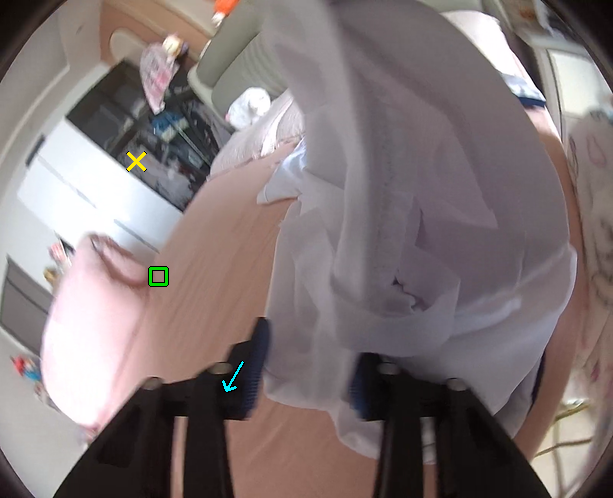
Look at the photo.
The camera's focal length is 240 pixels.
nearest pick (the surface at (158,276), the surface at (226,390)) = surface at (226,390)
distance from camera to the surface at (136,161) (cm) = 144.5
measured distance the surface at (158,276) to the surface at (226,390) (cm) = 95.7
